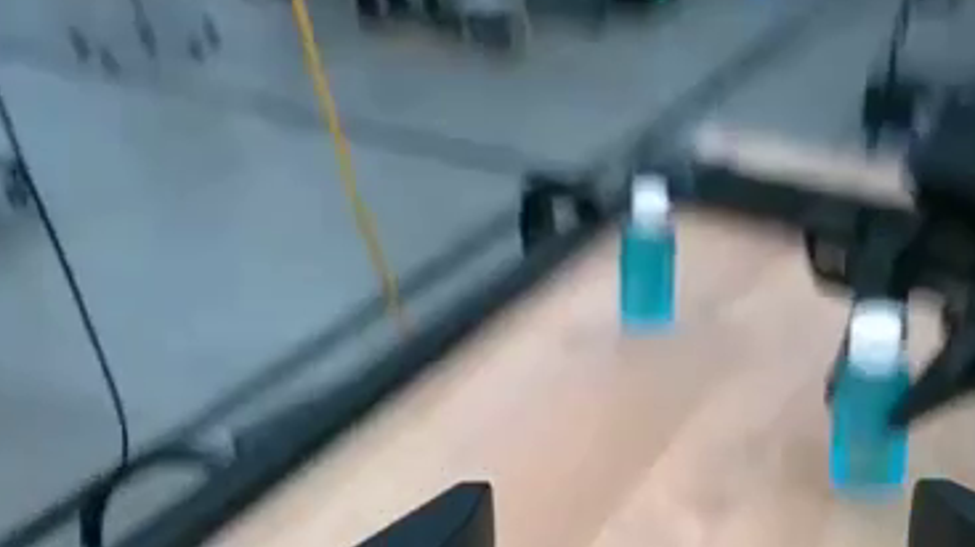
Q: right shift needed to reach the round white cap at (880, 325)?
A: yes
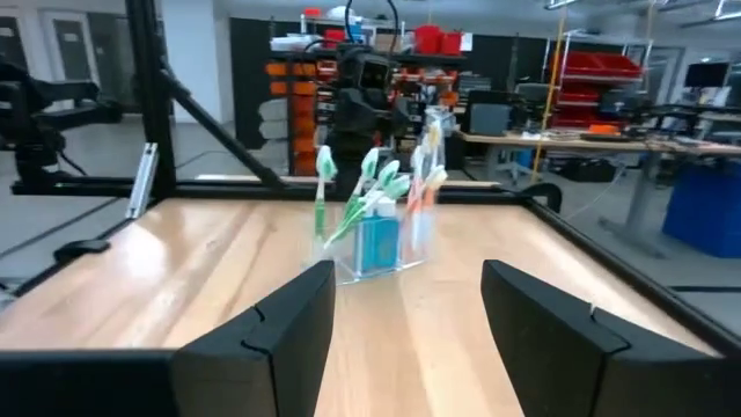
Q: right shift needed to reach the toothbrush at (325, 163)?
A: no
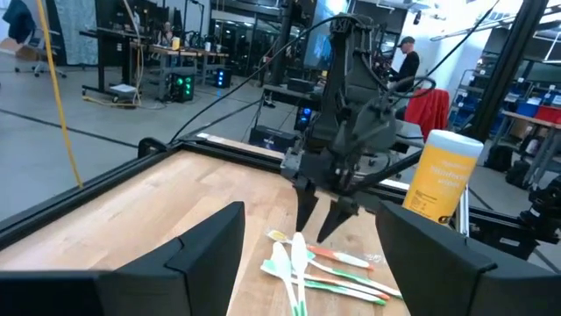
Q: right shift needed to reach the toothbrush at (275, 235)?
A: no
